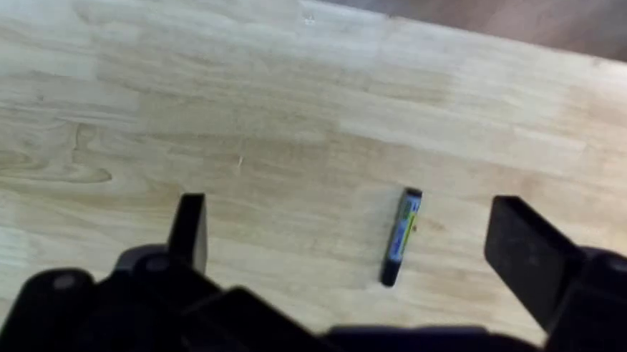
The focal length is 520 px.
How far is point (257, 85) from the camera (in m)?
0.597
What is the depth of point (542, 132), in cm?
59.7
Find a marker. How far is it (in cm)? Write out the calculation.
Location: (401, 236)
Edges: (386, 286), (414, 189)
Size in pixels = √((414 − 386)² + (286 − 189)²) = 101 px
Actual size ≈ 12.7 cm
Depth = focal length × actual size ÷ size in pixels = 520 × 12.7 ÷ 101 = 65.4 cm
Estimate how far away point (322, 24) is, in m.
0.577
